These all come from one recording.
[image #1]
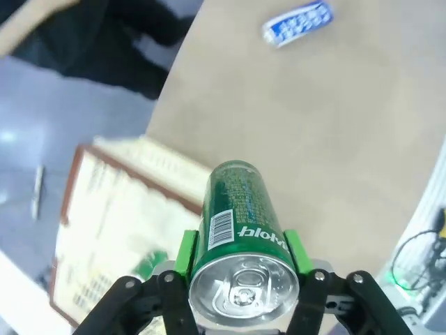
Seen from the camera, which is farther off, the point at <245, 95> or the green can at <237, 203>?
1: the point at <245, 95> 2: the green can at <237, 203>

1

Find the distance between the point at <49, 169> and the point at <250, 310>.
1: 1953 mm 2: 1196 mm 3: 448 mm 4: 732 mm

1

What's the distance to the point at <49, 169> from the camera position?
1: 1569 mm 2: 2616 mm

1

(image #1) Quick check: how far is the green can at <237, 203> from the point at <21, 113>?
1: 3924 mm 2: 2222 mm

2

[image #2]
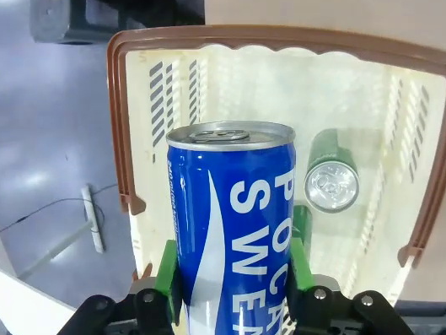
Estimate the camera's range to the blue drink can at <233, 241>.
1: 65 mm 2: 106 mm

2

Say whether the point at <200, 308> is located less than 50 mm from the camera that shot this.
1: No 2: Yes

1

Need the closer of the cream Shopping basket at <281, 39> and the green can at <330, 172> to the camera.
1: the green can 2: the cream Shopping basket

2

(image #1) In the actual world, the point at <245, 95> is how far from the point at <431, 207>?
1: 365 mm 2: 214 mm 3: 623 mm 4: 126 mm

3

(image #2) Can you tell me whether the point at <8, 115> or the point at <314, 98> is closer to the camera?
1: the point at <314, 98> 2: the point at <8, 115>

1

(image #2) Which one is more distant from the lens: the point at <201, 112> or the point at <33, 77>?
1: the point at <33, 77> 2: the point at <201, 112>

1

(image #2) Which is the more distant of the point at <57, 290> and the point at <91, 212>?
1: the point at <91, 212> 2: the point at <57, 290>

2

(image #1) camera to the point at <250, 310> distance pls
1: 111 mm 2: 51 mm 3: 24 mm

1

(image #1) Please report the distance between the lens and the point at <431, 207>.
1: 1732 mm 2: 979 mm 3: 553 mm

3

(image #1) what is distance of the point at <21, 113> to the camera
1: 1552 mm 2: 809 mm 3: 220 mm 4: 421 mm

1

